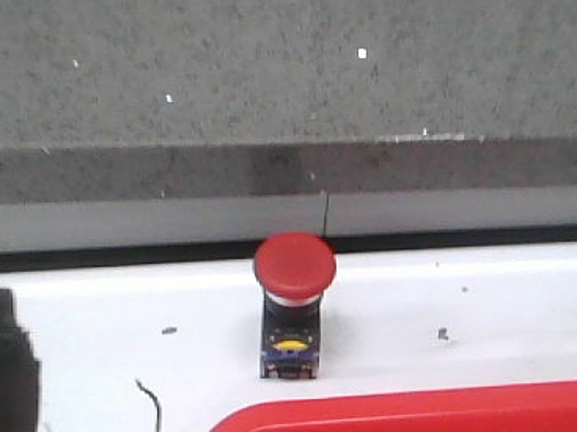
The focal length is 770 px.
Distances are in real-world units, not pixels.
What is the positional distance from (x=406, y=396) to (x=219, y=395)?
3.74 inches

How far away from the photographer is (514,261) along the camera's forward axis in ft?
1.508

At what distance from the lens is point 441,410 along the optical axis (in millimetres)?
351

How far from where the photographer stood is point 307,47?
0.445m

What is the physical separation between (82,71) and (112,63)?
1.6 cm

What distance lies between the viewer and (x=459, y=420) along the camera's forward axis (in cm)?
35.1

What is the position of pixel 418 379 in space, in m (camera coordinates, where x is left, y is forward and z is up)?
(-0.067, 0.399, -0.084)

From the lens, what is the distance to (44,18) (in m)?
0.454

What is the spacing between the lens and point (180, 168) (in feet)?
1.286

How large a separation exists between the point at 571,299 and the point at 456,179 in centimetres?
10.2

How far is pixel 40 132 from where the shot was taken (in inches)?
15.05

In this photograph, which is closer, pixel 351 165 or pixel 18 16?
pixel 351 165

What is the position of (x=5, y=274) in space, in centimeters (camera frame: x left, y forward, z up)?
(15.7, 44.2, -3.2)

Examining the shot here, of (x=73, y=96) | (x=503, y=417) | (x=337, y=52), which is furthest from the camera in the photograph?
(x=337, y=52)

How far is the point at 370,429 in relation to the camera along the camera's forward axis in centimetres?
35.0

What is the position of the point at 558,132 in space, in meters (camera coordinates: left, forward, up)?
(-0.142, 0.398, 0.044)

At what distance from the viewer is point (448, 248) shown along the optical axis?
18.34 inches

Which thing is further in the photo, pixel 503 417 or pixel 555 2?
pixel 555 2

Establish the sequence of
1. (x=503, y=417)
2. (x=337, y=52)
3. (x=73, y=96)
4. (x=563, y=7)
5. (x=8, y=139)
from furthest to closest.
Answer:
1. (x=563, y=7)
2. (x=337, y=52)
3. (x=73, y=96)
4. (x=8, y=139)
5. (x=503, y=417)

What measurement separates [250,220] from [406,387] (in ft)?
0.412

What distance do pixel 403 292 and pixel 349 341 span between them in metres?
0.048

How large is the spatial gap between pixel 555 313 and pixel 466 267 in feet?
0.184

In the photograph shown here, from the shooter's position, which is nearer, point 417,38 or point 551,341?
point 551,341
